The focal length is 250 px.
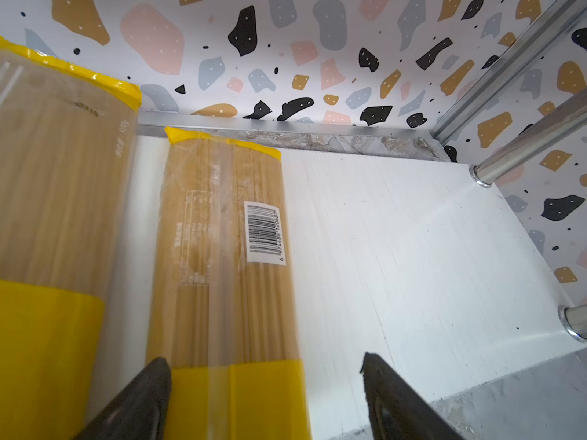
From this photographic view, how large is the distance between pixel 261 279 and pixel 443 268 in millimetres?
169

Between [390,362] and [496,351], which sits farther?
[496,351]

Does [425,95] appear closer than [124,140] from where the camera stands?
No

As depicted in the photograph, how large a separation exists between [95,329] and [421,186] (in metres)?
0.285

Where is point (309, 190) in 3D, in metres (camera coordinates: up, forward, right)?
(0.022, 0.209, 0.012)

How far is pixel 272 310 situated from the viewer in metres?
0.130

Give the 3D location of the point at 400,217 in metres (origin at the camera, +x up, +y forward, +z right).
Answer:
(0.001, 0.233, 0.094)

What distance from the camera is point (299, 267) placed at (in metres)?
0.173

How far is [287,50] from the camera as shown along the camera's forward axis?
0.302 m

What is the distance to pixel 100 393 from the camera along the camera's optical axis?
0.346 ft

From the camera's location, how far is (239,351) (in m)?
0.114

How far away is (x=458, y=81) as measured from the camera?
0.440 m

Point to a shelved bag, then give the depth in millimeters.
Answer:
(225, 248), 135 millimeters

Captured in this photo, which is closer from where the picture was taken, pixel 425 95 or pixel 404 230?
pixel 404 230

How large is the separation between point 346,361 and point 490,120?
489 mm

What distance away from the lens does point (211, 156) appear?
16.2 centimetres

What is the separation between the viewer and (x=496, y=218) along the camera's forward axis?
0.288 m
